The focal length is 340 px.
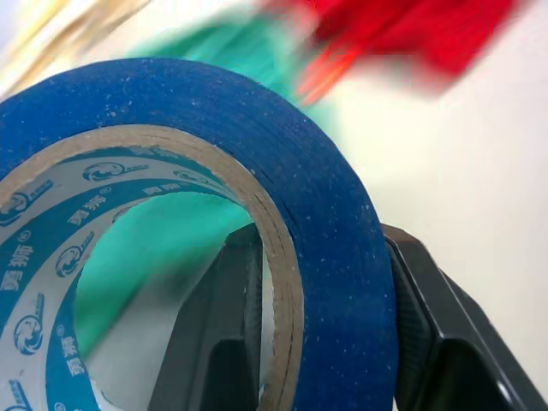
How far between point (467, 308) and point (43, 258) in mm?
108

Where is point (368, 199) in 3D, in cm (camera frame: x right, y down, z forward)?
(1.9, -0.1, 6.8)

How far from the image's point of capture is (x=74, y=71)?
2.97 inches

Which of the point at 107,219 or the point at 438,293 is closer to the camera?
the point at 438,293

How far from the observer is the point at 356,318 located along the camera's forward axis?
63 mm

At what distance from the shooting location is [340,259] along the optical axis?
0.215 feet

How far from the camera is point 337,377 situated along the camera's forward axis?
0.062 meters

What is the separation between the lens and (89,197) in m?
0.094

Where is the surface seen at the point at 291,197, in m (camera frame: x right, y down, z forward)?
(0.003, -0.002, 0.068)

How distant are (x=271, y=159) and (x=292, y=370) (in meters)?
0.041

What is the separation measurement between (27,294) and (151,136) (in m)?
0.063

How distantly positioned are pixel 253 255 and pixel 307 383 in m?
0.026

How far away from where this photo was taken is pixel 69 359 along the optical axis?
11.2 centimetres

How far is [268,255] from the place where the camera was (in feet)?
0.217

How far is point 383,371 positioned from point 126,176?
77 mm

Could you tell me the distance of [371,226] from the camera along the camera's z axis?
67 mm

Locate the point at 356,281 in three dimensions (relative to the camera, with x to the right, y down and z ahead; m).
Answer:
(0.016, 0.014, 0.065)

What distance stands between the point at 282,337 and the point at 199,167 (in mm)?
40

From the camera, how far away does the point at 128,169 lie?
8.7 centimetres

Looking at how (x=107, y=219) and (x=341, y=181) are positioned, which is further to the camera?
(x=107, y=219)
